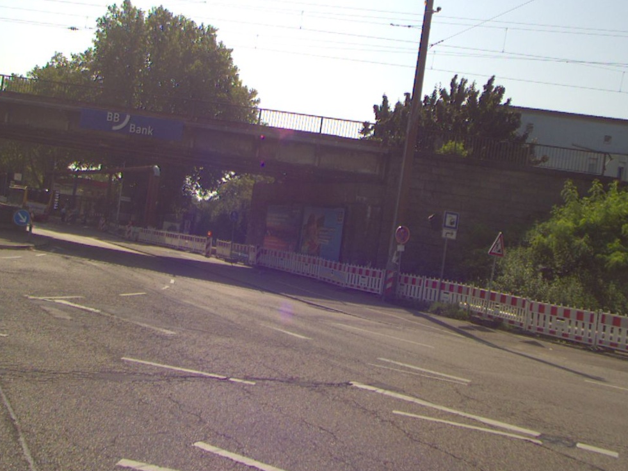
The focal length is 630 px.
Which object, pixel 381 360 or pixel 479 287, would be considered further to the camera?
pixel 479 287

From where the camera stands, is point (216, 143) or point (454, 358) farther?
point (216, 143)

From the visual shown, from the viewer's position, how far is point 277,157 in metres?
30.2

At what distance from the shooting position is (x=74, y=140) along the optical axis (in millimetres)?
34088

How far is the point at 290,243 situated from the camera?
3377 centimetres

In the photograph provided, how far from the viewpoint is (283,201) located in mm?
34948

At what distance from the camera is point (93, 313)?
33.1 ft

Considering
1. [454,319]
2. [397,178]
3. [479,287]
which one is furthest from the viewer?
[397,178]

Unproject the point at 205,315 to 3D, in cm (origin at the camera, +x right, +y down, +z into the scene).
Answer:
(-213, 150, 1224)

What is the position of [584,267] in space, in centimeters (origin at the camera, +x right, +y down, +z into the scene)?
(932, 106, 2278)

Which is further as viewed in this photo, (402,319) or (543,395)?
(402,319)

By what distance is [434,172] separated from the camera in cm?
2888

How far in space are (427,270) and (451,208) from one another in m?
3.47

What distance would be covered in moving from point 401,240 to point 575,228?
6.29m

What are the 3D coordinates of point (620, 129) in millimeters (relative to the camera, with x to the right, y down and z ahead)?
(25316, -8506, 54803)

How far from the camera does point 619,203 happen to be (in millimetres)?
25117

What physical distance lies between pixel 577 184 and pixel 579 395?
20173 millimetres

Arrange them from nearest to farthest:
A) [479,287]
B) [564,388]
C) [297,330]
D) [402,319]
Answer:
[564,388], [297,330], [402,319], [479,287]

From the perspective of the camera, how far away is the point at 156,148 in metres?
32.0

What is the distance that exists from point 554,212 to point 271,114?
12878mm

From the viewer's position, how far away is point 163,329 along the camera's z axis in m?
9.53

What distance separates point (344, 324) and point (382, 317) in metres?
4.22

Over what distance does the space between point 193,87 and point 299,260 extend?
37057 mm
